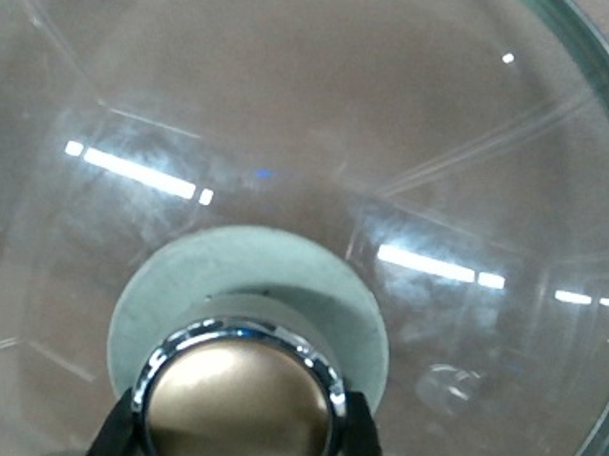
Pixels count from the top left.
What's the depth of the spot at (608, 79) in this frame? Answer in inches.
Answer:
7.5in
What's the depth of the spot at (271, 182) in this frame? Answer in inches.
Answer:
8.7in
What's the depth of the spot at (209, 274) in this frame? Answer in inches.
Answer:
6.5in
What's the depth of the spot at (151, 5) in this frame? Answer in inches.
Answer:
7.8in
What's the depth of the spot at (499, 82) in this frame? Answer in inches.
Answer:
8.2in
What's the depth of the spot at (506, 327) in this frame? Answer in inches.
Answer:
9.5in
